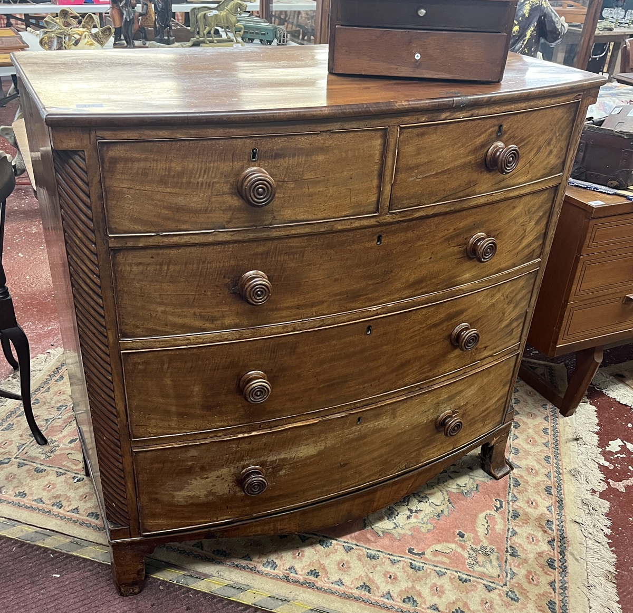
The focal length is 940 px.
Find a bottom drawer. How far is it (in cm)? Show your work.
Position in the image: (310, 454)
Endpoints: (140, 505), (504, 403)
Apparent size = sqrt((504 - 140)^2 + (505 - 403)^2) = 378 px
True size ≈ 84.0 cm
Depth = focal length * true size / apparent size = 940 * 84.0 / 378 = 208.9 cm
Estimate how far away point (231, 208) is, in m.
1.715
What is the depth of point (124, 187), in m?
1.642
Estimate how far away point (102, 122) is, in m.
1.578
